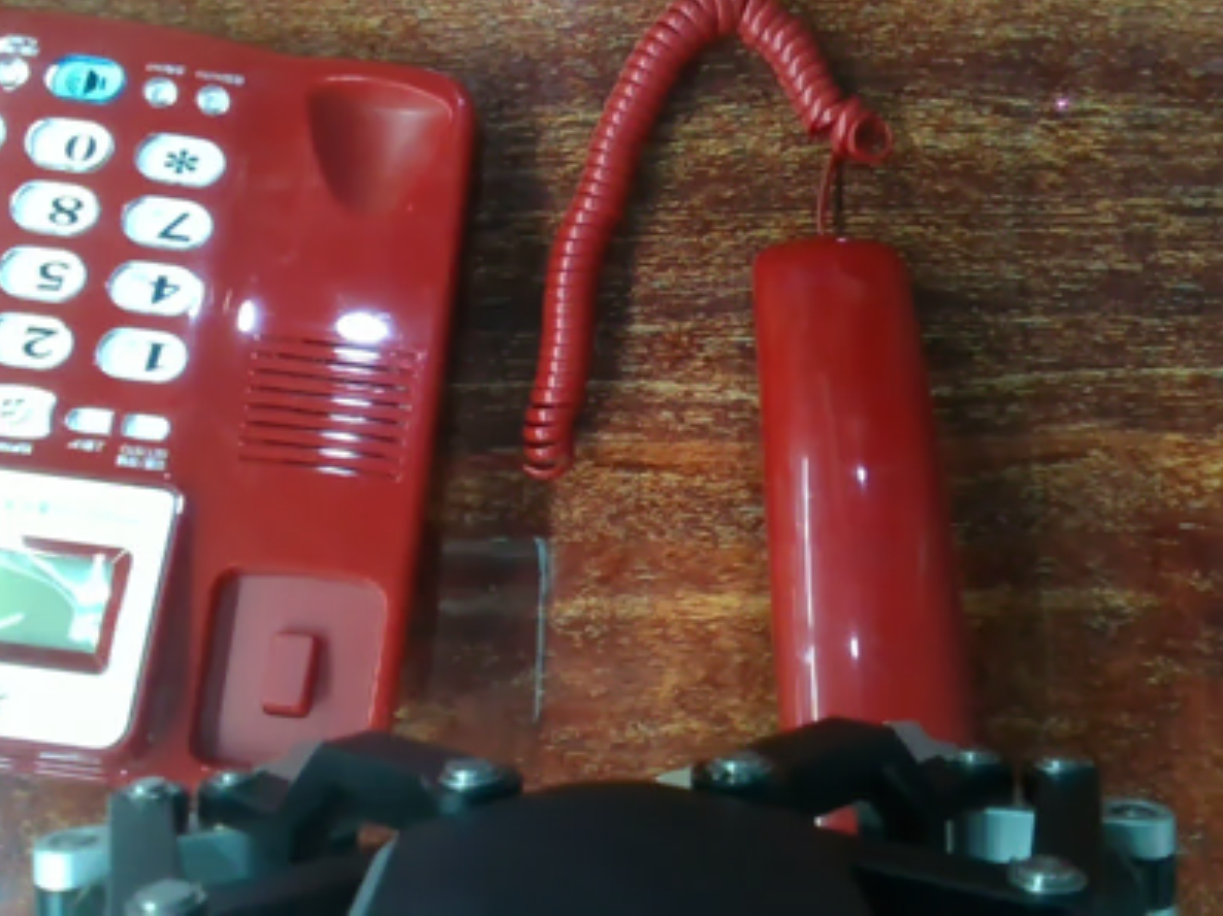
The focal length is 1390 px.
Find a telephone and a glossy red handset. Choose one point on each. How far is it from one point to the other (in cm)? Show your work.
Telephone: pixel (116, 471), depth ≈ 36.9 cm
Glossy red handset: pixel (859, 540), depth ≈ 35.9 cm
Gap across the image ≈ 19.5 cm
Depth gap = 36.9 − 35.9 = 1.0 cm
Total distance = √(gap across the image² + depth gap²) = √(19.5² + 1.0²) = 19.5 cm
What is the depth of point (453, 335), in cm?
42.0
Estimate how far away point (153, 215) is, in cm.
38.1
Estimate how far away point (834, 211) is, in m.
0.423
